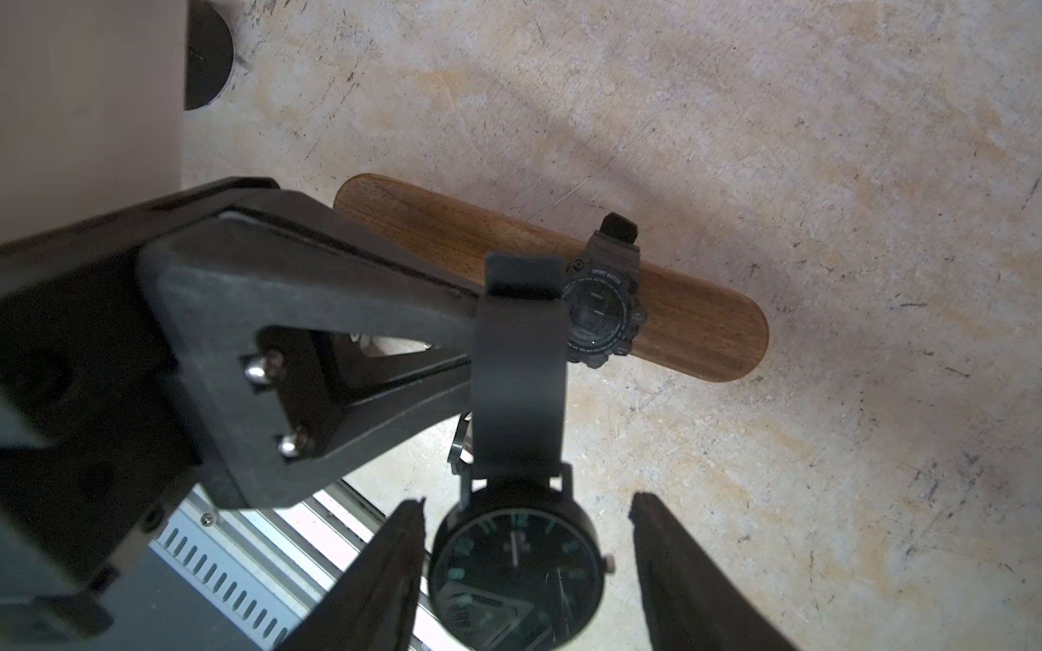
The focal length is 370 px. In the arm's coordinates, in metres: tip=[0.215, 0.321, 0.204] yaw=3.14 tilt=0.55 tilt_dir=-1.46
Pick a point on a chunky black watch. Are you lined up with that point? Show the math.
Chunky black watch: pixel (515, 579)
Going straight down, the gripper lands at: (526, 528)
Offset right in the picture ≈ -0.002 m
Offset up in the picture ≈ -0.008 m
Picture right, in the arm's axes = (cos(yaw), sin(yaw)) = (cos(3.14), sin(3.14)) = (-1.000, 0.002)
Picture up, in the arm's axes = (-sin(yaw), cos(yaw)) = (-0.002, -1.000)
Move = offset right × picture right + offset up × picture up = -0.002 × (-1.000, 0.002) + (-0.008) × (-0.002, -1.000) = (0.002, 0.008) m
Target = tip + move = (0.215, 0.321) + (0.002, 0.008) = (0.217, 0.329) m
Length of the move = √(0.002² + 0.008²) = 0.008 m
Lined up (within 0.02 m)? 0.008 < 0.02, so yes
